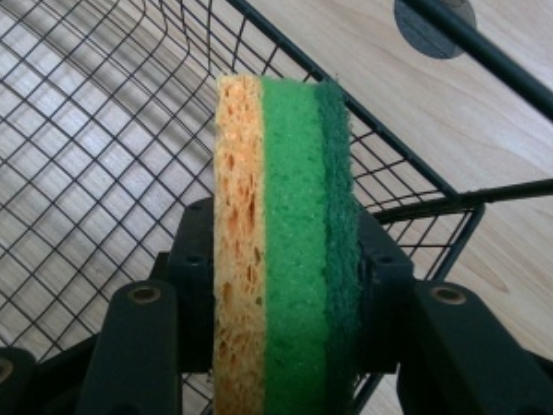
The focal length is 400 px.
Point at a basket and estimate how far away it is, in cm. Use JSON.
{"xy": [32, 89], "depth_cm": 17.3}
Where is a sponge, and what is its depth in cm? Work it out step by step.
Pixel: (286, 253)
Endpoints: (214, 249), (356, 249)
Span in the image = 356 − 214 = 142 px
Real span ≈ 2.6 cm
Depth = focal length × real span / span in the image = 400 × 2.6 / 142 = 7.3 cm
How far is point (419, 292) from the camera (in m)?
0.073
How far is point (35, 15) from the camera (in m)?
0.178
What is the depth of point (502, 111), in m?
0.215
